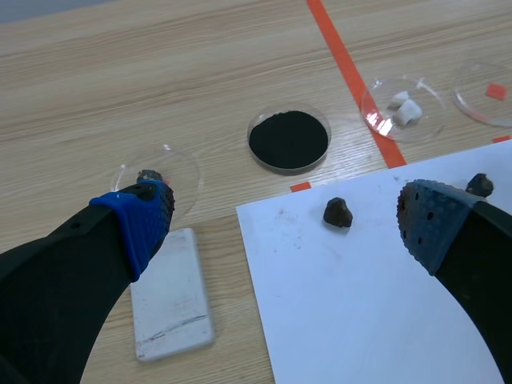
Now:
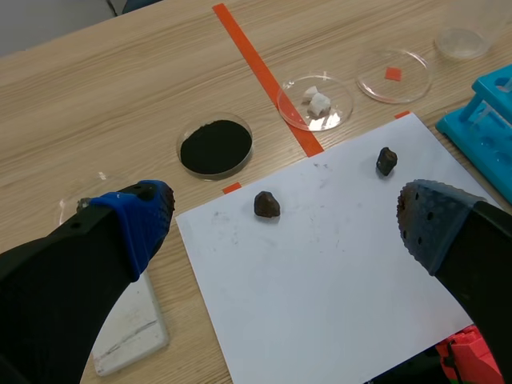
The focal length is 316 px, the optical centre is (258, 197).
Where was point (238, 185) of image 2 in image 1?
[308, 185]
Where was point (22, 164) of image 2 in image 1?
[85, 122]
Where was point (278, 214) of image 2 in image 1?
[349, 225]
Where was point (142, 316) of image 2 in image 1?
[191, 307]
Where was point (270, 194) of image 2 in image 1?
[344, 201]
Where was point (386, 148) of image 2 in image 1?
[483, 175]
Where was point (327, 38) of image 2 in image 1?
[424, 40]
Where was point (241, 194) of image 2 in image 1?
[310, 196]
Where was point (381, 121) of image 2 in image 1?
[475, 142]
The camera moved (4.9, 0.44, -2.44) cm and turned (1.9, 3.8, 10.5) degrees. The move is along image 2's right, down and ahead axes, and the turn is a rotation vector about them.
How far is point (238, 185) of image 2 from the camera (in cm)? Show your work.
Same point in image 1: (308, 185)
Lens distortion: small
Corrected for the turn = (308, 185) rotated by (-1.9, -3.8, -10.5) degrees = (285, 189)
Parallax in x = 285 - 238 = 47 px
Pixels from centre = 285 - 258 = 27 px
Depth = (focal length * move right - pixels from centre * move ahead) / parallax = (316 * 4.9 - 27 * (-2.44)) / 47 = (1548.4 - (-65.88)) / 47 = 1614.28 / 47 = 34.3 cm
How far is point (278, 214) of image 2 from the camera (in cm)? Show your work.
Same point in image 1: (349, 225)
Lens distortion: small
Corrected for the turn = (349, 225) rotated by (-1.9, -3.8, -10.5) degrees = (331, 220)
Parallax in x = 331 - 278 = 53 px
Pixels from centre = 331 - 258 = 73 px
Depth = (focal length * move right - pixels from centre * move ahead) / parallax = (316 * 4.9 - 73 * (-2.44)) / 53 = (1548.4 - (-178.12)) / 53 = 1726.52 / 53 = 32.6 cm
